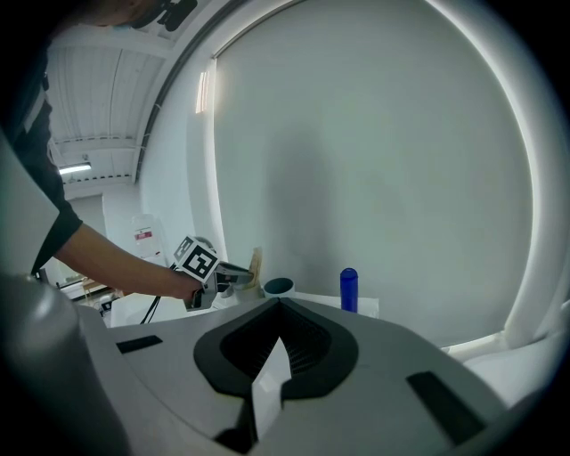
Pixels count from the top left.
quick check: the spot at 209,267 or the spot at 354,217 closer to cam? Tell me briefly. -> It looks like the spot at 209,267 is nearer.
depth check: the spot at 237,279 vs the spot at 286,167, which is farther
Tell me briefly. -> the spot at 286,167
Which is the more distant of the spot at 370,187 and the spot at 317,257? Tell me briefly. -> The spot at 317,257 is deeper.
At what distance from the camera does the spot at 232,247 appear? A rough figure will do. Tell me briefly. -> Close to 27 in.
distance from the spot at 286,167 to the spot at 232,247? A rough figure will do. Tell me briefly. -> Somewhere around 19 in.
